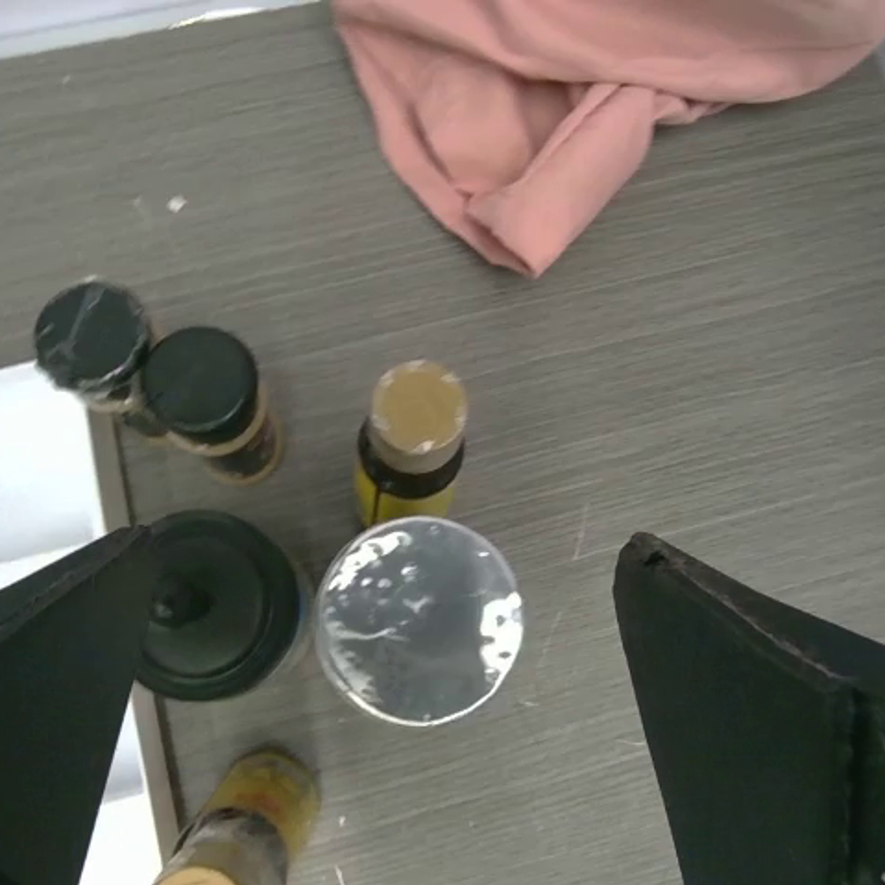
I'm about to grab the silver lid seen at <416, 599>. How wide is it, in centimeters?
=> Approx. 5.5 centimeters.
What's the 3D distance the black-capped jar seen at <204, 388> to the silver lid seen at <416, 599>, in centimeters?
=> Approx. 11.1 centimeters.
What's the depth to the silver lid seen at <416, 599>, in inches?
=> Approx. 8.5 inches.
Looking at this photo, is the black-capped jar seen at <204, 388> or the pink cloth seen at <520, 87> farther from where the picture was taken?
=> The pink cloth.
